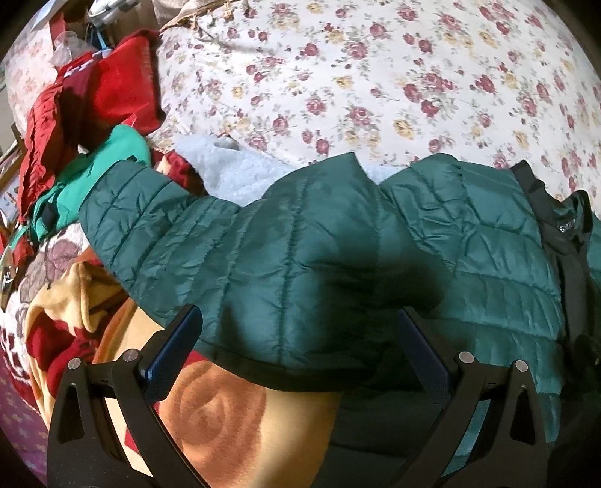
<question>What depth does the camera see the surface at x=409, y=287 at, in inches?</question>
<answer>It's roughly 5.2 inches from the lens.</answer>
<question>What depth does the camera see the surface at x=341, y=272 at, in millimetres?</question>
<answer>130 millimetres.</answer>
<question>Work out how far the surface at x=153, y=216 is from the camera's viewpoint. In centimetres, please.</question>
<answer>Around 23.2 centimetres.</answer>
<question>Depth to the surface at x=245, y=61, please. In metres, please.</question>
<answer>Approximately 0.301 metres.</answer>
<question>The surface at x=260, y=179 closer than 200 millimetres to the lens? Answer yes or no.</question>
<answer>no</answer>
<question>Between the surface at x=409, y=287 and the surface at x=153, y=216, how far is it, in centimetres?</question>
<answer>roughly 26.6 centimetres</answer>
